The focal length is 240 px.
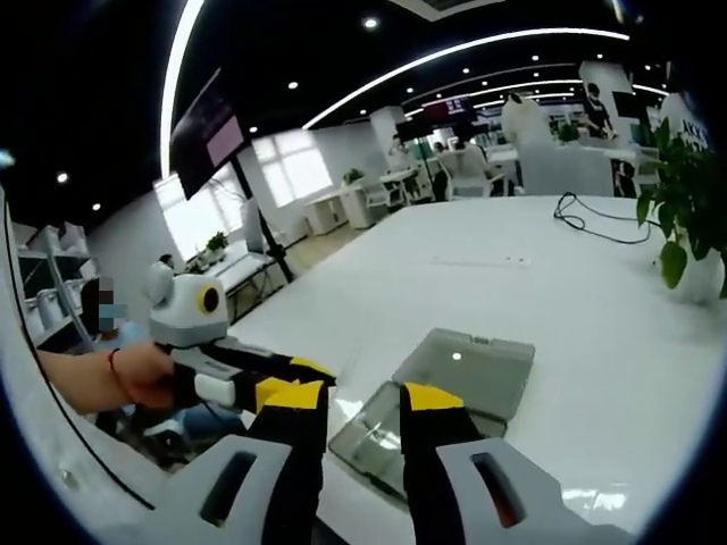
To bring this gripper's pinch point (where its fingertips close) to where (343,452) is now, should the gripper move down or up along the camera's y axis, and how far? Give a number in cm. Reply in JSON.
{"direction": "down", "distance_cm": 14.0}

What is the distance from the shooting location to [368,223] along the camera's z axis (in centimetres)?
394.2

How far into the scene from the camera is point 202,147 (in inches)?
27.22

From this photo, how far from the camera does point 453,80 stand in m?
3.901

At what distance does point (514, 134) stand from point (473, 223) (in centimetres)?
169.5

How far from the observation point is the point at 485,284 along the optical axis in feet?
1.469

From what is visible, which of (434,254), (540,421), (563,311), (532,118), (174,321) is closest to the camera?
(174,321)

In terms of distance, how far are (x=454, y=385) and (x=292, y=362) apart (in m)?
0.192

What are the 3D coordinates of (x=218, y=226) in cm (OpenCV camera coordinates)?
(-293.7, -103.8, 414.2)

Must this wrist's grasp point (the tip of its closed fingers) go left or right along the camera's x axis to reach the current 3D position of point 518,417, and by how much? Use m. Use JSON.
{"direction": "right", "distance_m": 0.173}

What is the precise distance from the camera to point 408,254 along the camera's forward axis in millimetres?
709

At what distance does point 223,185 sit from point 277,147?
5.218 feet

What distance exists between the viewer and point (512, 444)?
175mm

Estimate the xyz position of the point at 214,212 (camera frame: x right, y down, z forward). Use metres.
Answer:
(-3.040, -1.317, 4.064)

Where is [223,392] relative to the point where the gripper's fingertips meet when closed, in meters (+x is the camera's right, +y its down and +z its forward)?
(-0.100, 0.016, 0.004)

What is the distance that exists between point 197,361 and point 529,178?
240.8 cm

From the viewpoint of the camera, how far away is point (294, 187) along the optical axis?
16.547ft

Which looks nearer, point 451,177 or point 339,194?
point 451,177

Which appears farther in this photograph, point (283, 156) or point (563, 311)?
point (283, 156)

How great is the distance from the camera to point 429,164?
3677mm

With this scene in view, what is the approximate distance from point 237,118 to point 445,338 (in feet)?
2.703

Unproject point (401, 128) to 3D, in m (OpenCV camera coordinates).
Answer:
(0.584, -2.345, 3.233)

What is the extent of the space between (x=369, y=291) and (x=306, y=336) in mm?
193

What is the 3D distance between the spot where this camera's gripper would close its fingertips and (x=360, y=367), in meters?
0.268

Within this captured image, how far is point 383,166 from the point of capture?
6.422 meters

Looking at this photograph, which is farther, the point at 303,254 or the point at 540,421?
the point at 303,254

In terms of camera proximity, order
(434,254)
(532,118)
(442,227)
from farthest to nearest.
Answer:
(532,118)
(442,227)
(434,254)
